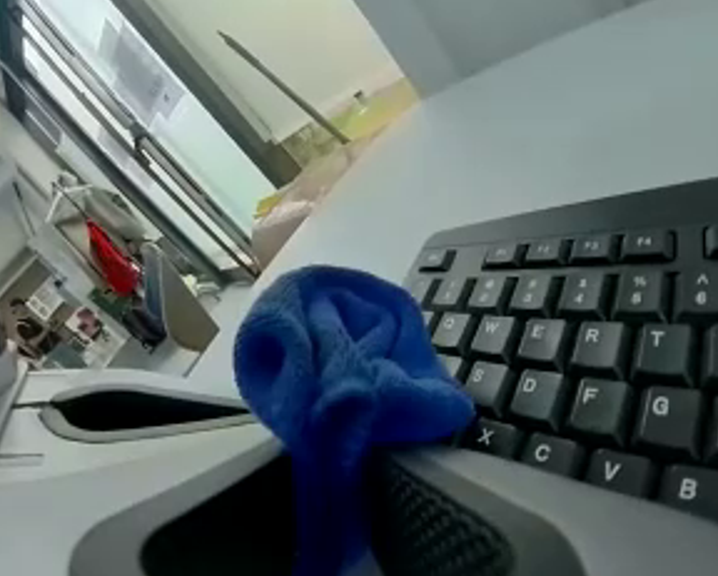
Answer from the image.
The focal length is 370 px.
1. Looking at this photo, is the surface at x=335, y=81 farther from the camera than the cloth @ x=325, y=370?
yes
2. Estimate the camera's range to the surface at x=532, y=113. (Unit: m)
0.288 metres
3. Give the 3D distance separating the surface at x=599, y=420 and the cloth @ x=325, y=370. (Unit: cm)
7.5 centimetres
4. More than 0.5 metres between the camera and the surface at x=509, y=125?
no
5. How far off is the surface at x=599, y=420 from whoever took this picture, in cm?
9.1 centimetres
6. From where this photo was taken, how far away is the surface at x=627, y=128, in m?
0.196 metres
